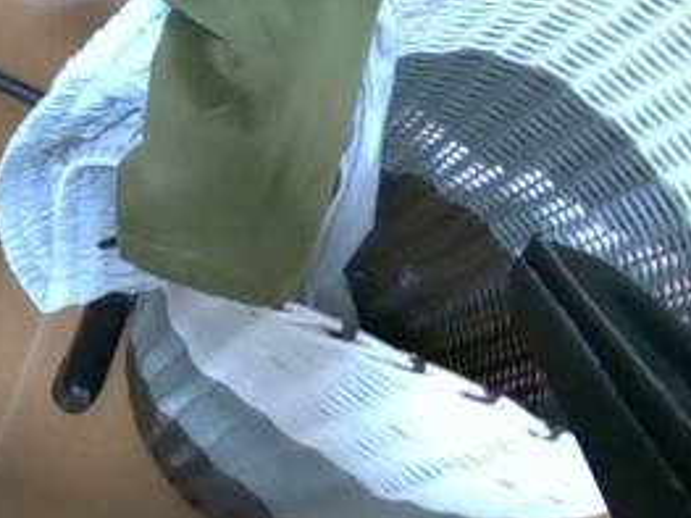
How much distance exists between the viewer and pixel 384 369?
38.5 centimetres

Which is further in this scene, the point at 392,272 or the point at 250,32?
the point at 392,272

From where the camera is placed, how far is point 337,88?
0.325m

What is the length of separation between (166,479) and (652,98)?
1.636ft

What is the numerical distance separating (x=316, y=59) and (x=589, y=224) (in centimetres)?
53.2

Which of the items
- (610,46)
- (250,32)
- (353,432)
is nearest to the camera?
(250,32)

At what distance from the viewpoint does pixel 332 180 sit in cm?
33.8

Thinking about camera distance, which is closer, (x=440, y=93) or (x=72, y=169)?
(x=72, y=169)

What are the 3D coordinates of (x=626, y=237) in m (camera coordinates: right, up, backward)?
(0.226, 0.016, -0.786)

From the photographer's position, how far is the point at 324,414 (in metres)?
0.443

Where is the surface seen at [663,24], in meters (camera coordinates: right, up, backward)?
(0.216, 0.163, -0.678)

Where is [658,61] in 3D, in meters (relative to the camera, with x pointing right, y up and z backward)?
(0.221, 0.143, -0.704)

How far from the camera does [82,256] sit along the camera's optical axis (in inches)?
14.60

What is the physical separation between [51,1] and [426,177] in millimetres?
406

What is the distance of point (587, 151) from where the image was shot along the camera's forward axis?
0.779 m

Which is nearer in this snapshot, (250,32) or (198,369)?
(250,32)

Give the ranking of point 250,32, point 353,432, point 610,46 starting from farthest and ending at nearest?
point 610,46 → point 353,432 → point 250,32

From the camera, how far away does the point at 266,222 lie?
331mm

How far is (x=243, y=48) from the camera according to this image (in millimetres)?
308

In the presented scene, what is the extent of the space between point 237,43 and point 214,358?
212 mm

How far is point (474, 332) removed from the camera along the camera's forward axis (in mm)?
901

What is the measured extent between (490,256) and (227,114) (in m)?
0.586

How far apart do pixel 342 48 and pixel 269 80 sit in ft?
0.098
